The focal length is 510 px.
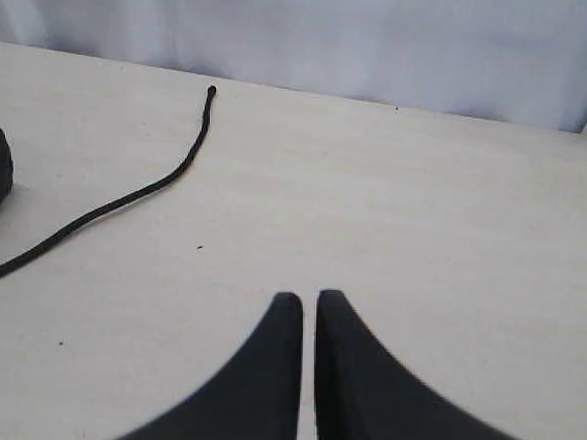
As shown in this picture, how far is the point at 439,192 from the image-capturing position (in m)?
0.533

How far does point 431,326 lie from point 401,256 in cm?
7.8

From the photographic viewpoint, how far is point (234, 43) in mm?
671

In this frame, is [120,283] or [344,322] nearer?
[344,322]

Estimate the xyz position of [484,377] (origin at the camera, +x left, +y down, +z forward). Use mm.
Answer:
(-128, 105, 346)

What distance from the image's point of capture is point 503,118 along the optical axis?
714mm

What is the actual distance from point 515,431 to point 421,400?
0.290 m

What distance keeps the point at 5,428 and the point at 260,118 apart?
0.427m

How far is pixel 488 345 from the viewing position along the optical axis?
0.370 meters

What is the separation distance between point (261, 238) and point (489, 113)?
44.1cm

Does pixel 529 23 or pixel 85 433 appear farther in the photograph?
pixel 529 23

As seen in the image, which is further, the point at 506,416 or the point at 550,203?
the point at 550,203

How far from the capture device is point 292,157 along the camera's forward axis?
0.549 m

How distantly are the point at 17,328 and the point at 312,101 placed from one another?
0.463m

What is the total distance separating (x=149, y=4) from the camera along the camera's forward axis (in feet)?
2.128

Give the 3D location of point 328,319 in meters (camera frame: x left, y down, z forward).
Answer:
(-0.007, 0.020, 0.100)

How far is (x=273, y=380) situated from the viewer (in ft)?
0.252

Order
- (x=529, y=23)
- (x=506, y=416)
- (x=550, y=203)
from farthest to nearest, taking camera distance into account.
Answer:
(x=529, y=23), (x=550, y=203), (x=506, y=416)

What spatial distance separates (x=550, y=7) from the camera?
2.044 feet

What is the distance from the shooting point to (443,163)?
588 millimetres

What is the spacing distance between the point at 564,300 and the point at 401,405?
0.411m

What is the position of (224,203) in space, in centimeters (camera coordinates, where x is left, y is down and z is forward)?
(6.3, -1.5, 46.3)

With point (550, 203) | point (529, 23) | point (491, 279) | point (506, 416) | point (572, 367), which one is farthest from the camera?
point (529, 23)
